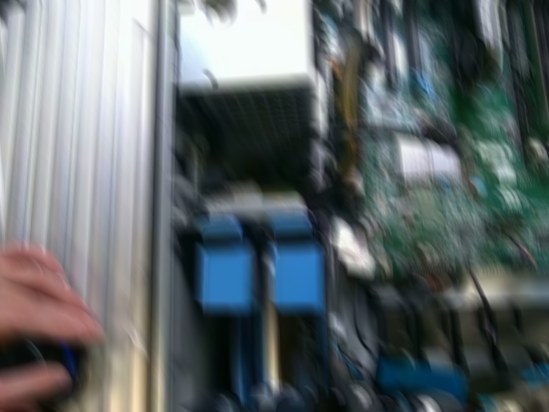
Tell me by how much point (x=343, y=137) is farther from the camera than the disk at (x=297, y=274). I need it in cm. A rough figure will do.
roughly 6 cm
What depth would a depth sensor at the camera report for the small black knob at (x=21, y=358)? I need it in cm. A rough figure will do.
roughly 28 cm
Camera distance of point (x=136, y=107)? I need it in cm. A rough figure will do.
roughly 38 cm
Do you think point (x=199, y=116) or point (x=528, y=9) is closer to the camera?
point (x=199, y=116)
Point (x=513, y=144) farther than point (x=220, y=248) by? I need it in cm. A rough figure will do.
roughly 13 cm
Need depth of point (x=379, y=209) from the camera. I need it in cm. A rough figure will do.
roughly 31 cm
